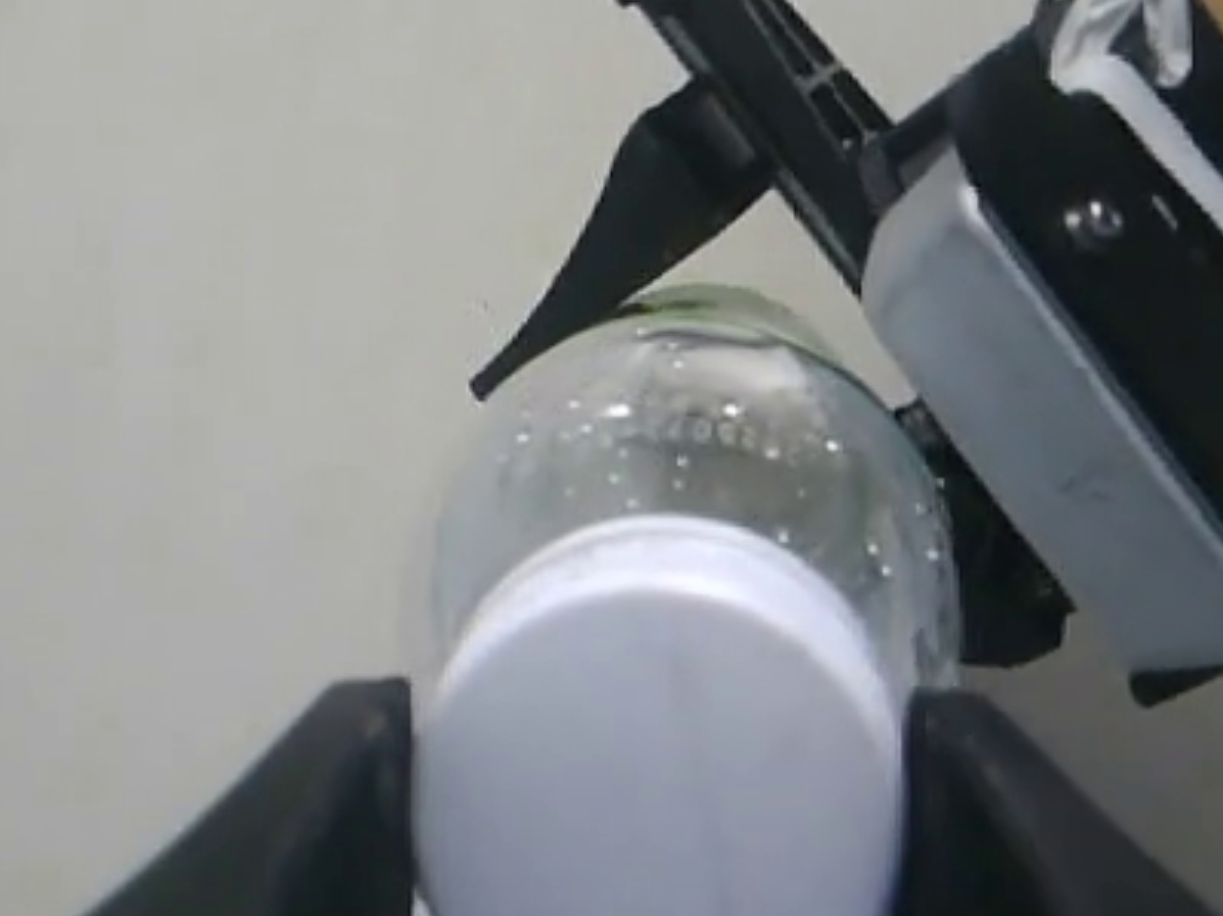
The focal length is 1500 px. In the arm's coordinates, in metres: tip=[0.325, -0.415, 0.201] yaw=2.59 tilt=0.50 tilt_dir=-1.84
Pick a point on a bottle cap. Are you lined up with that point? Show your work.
Bottle cap: pixel (660, 819)
Spot straight below the gripper: (815, 655)
Offset right in the image ≈ 0.001 m
Offset up in the image ≈ 0.002 m
Image right, in the arm's axes = (cos(yaw), sin(yaw)) = (cos(2.59), sin(2.59)) = (-0.852, 0.524)
Image up, in the arm's axes = (-sin(yaw), cos(yaw)) = (-0.524, -0.852)
Move = offset right · image right + offset up · image up = 0.001 · (-0.852, 0.524) + 0.002 · (-0.524, -0.852) = (-0.002, -0.001) m
Goal = tip + move = (0.325, -0.415) + (-0.002, -0.001) = (0.323, -0.416) m
Length of the move = √((-0.002)² + (-0.001)²) = 0.002 m
Lined up (within 0.02 m)? 0.002 < 0.02, so yes
